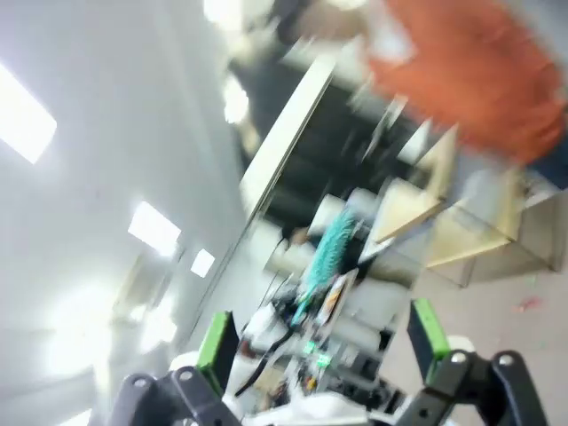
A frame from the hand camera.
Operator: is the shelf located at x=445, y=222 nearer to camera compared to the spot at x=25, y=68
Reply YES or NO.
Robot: YES
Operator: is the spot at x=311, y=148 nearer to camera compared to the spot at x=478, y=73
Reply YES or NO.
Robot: NO
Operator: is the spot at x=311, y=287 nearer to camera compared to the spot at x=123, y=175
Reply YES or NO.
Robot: YES
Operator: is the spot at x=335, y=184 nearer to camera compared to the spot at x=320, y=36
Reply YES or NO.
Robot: NO
